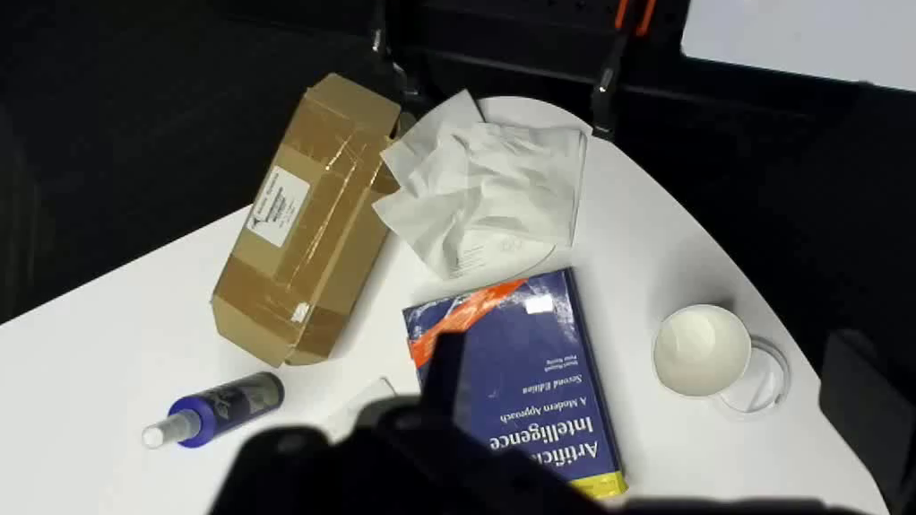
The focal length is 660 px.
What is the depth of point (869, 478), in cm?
67.8
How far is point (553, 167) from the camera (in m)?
0.71
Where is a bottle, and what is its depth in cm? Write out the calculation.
Pixel: (213, 410)
Edges: (201, 391), (222, 432)
Span in the image = √((222 - 201)² + (432 - 391)²) = 46 px
Physical span ≈ 4.6 cm
Distance = focal length × physical span / span in the image = 660 × 4.6 / 46 = 66.0 cm
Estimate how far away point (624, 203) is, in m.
0.71
